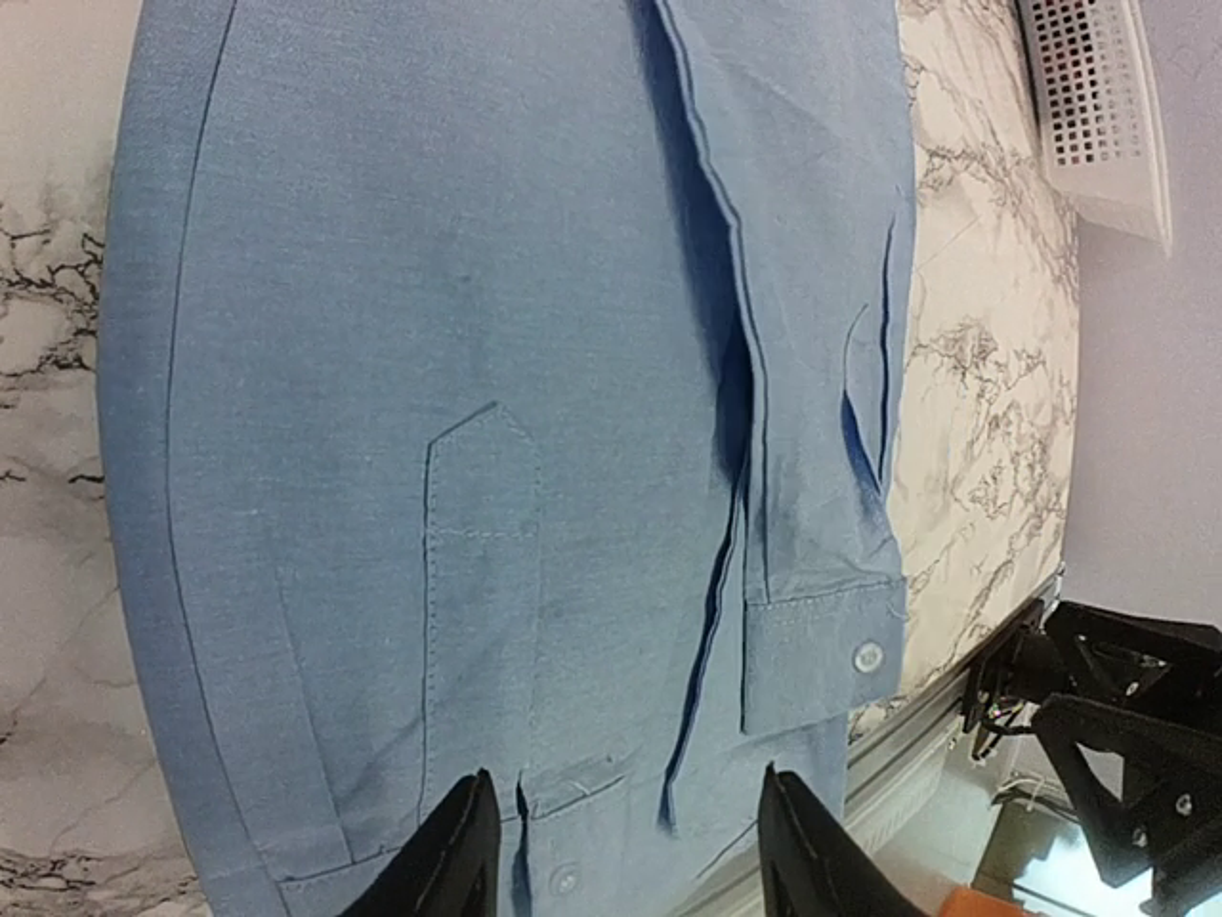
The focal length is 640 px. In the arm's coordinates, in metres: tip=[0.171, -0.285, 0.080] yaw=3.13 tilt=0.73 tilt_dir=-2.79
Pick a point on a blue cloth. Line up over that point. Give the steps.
Blue cloth: at (503, 304)
Going straight down, the gripper lands at: (453, 666)
Offset right in the image ≈ 0.019 m
Offset up in the image ≈ 0.081 m
Image right, in the arm's axes = (cos(yaw), sin(yaw)) = (cos(3.13), sin(3.13)) = (-1.000, 0.012)
Image up, in the arm's axes = (-sin(yaw), cos(yaw)) = (-0.012, -1.000)
Move = offset right × image right + offset up × image up = 0.019 × (-1.000, 0.012) + 0.081 × (-0.012, -1.000) = (-0.020, -0.081) m
Goal = tip + move = (0.171, -0.285) + (-0.020, -0.081) = (0.151, -0.366) m
Distance to move = √((-0.020)² + (-0.081)²) = 0.083 m
Lined up already (within 0.02 m)? 0.083 ≥ 0.02, so no
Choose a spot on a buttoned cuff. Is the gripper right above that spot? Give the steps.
Buttoned cuff: at (825, 654)
Going straight down, the gripper lands at: (453, 666)
Offset right in the image ≈ 0.146 m
Offset up in the image ≈ -0.044 m
Image right, in the arm's axes = (cos(yaw), sin(yaw)) = (cos(3.13), sin(3.13)) = (-1.000, 0.012)
Image up, in the arm's axes = (-sin(yaw), cos(yaw)) = (-0.012, -1.000)
Move = offset right × image right + offset up × image up = 0.146 × (-1.000, 0.012) + (-0.044) × (-0.012, -1.000) = (-0.145, 0.046) m
Goal = tip + move = (0.171, -0.285) + (-0.145, 0.046) = (0.026, -0.239) m
Distance to move = √((-0.145)² + 0.046²) = 0.152 m
Lined up (within 0.02 m)? 0.152 ≥ 0.02, so no
